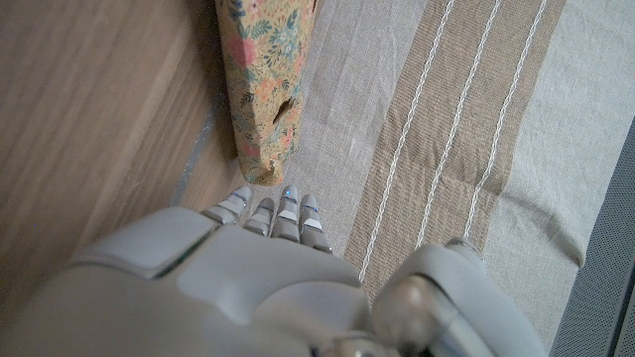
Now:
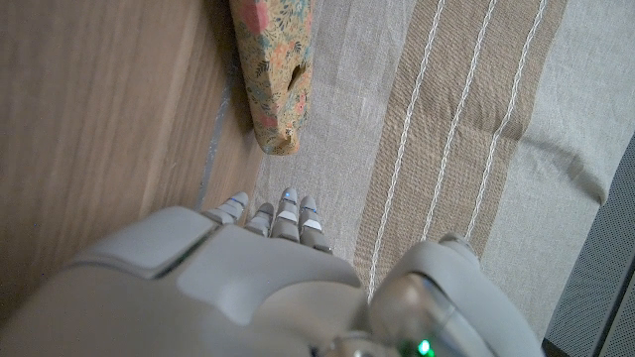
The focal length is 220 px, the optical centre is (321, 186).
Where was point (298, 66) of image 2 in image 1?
[285, 102]
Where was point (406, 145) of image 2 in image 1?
[391, 188]
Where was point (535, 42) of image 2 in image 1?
[511, 107]
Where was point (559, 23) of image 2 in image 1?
[531, 94]
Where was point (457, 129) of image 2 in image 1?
[441, 178]
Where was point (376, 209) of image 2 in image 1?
[358, 250]
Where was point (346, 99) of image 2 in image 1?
[336, 138]
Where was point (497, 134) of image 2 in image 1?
[479, 187]
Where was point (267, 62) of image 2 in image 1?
[252, 95]
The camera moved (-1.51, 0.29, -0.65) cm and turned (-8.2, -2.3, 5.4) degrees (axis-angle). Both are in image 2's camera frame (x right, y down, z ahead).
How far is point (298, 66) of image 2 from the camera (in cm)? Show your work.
In image 1: (285, 102)
Lens distortion: small, but non-square pixels can throw off triangulation
Depth by eye ≈ 25.9 cm
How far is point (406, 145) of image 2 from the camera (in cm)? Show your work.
In image 1: (391, 188)
Lens distortion: small
With the camera's turn undone = (391, 188) rotated by (8.2, 2.3, -5.4) degrees = (400, 149)
Shift in x = 400 − 406 = -6 px, too small to triangulate
Depth by eye ≈ 51.9 cm
